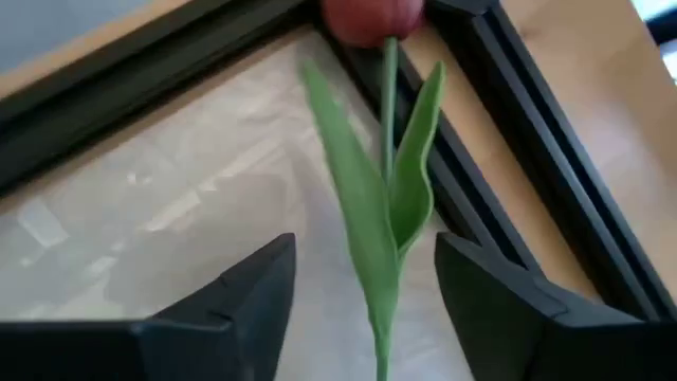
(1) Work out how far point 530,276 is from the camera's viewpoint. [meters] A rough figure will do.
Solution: 0.07m.
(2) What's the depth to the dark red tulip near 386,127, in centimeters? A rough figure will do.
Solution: 14cm.
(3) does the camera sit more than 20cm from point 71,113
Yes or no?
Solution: No.
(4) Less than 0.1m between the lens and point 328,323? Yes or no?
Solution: No.
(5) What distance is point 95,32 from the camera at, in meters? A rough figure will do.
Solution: 0.12m.
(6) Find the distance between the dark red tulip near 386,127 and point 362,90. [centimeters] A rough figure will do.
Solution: 3cm.
